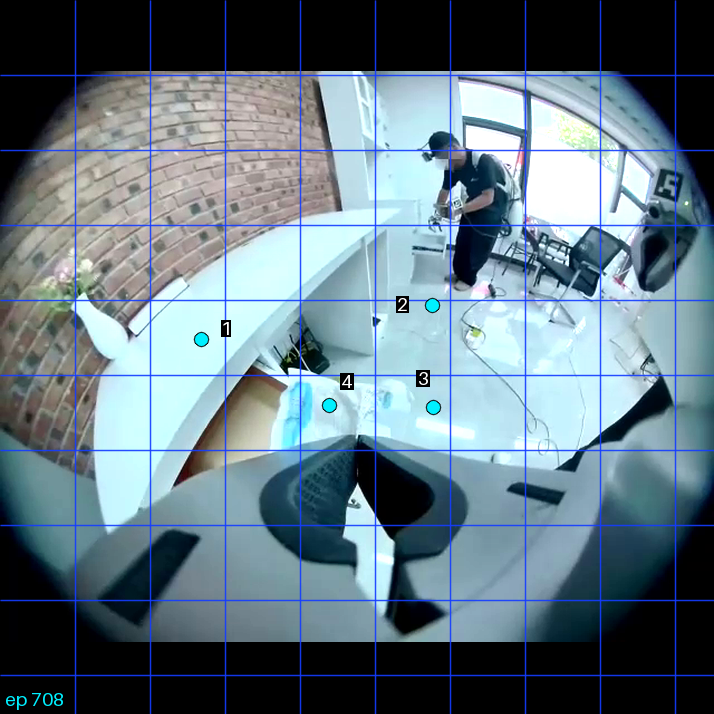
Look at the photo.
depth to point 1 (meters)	0.227
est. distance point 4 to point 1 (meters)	0.272
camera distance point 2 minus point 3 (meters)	0.557
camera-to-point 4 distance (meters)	0.131
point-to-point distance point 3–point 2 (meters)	0.976
